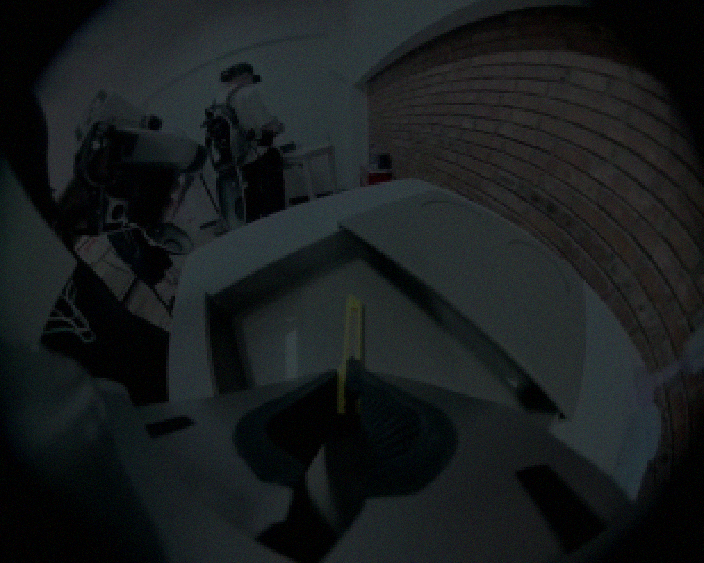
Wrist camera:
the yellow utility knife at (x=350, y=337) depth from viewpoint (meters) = 0.12
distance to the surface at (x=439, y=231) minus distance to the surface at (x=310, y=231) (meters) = -0.10
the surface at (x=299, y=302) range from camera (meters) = 0.15
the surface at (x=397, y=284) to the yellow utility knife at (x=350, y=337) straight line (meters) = 0.07
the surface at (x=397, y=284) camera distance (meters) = 0.15
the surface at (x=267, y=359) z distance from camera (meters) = 0.11
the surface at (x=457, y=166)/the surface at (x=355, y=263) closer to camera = surface at (x=355, y=263)
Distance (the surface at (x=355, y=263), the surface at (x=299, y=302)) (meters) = 0.07
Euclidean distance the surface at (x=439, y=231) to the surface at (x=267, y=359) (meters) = 0.18
